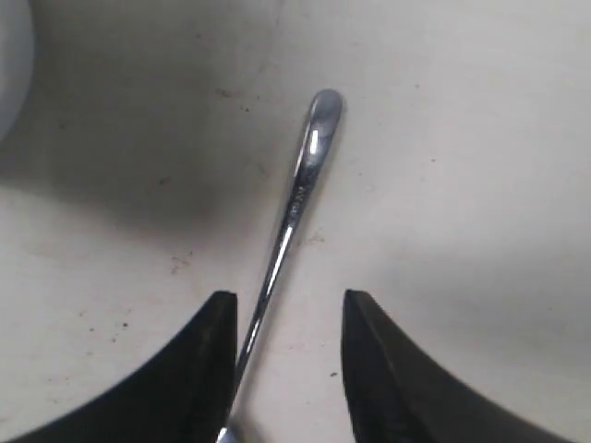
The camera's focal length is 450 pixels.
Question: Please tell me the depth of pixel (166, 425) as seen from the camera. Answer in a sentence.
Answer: That's 62 mm.

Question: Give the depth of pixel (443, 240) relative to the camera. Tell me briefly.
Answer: Depth: 184 mm.

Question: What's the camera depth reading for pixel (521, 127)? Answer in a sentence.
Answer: The depth is 173 mm.

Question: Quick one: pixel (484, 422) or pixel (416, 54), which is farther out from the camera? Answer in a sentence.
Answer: Pixel (416, 54), it's more distant.

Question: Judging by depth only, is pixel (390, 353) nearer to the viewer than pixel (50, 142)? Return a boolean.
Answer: True

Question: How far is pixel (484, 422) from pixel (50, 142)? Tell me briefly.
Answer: Straight line: 151 mm.

